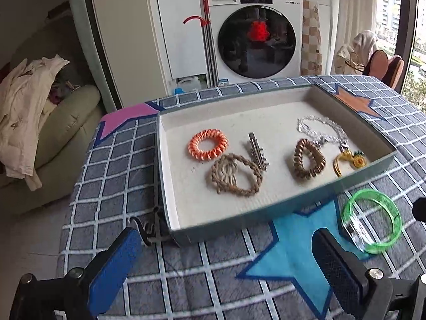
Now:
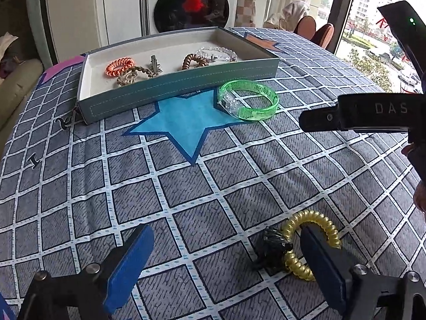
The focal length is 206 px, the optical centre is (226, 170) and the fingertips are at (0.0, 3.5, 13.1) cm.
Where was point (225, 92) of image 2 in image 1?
[349, 211]
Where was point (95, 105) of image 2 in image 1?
[195, 233]
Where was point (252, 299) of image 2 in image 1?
out of view
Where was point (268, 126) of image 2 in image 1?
[389, 259]
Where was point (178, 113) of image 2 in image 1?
[301, 245]
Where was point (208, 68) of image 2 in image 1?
[338, 180]
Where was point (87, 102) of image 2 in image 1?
[184, 231]
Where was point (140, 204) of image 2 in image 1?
out of view
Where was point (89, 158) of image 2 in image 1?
[196, 306]
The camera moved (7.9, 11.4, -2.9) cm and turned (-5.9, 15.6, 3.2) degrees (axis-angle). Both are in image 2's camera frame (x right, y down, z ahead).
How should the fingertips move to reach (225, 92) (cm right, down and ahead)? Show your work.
Match in image 1: (349, 211)
Lens distortion: too large to triangulate
Depth by eye ≈ 23.7 cm
Right of the camera ≈ -0.1 cm
Down from the camera ≈ -9.4 cm
From the fingertips = (right, down, depth) − fingertips = (-0.1, -9.4, 23.7) − (0.0, 3.5, 13.1) = (-0.1, -12.9, 10.6) cm
Would the fingertips close on that exact spot? no
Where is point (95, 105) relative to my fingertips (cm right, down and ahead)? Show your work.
Match in image 1: (195, 233)
Lens distortion: too large to triangulate
Depth by eye ≈ 19.3 cm
Right of the camera ≈ -15.0 cm
Down from the camera ≈ -7.4 cm
From the fingertips = (right, down, depth) − fingertips = (-15.0, -7.4, 19.3) − (0.0, 3.5, 13.1) = (-15.0, -10.9, 6.2) cm
Would the fingertips close on that exact spot? no
